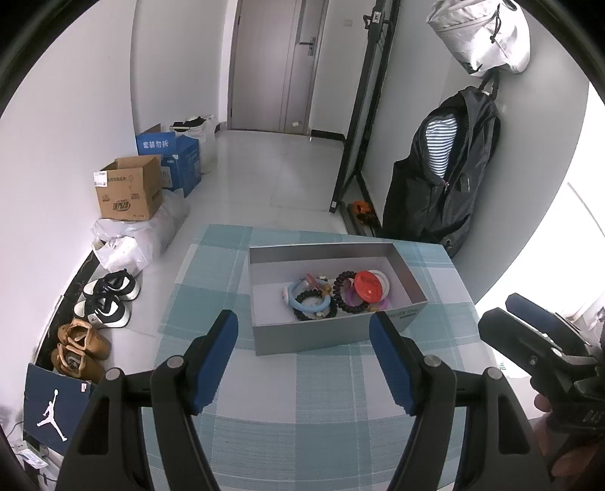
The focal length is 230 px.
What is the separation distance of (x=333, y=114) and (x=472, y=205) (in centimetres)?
208.6

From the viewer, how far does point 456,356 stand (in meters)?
0.234

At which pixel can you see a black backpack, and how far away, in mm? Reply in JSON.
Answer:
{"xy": [442, 178], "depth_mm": 404}

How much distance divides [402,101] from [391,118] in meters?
0.147

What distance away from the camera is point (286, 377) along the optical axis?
0.682 feet

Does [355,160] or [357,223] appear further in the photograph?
[355,160]

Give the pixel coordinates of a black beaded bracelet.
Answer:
(339, 299)

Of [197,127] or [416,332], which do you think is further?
[197,127]

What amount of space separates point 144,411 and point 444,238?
22.27 inches

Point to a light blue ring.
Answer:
(299, 298)

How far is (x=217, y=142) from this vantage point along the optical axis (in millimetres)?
1808

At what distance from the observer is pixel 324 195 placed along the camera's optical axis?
130.6 cm

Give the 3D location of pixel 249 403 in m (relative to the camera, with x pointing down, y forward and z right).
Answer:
(0.136, 0.182, -0.049)

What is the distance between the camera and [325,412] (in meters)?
0.185

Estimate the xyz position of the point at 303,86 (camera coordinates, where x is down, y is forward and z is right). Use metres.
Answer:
(-1.664, 1.813, 0.007)

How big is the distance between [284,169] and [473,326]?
1.478 meters

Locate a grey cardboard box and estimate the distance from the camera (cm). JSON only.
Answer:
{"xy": [309, 338], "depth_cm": 21.0}

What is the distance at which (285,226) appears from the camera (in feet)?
3.466

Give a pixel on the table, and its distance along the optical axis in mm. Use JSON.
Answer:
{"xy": [321, 397], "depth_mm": 196}

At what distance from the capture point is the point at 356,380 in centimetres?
21.2

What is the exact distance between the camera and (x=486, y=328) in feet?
0.279

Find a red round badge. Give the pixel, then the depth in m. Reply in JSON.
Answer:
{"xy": [368, 286], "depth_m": 0.269}

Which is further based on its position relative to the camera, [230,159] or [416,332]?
[230,159]
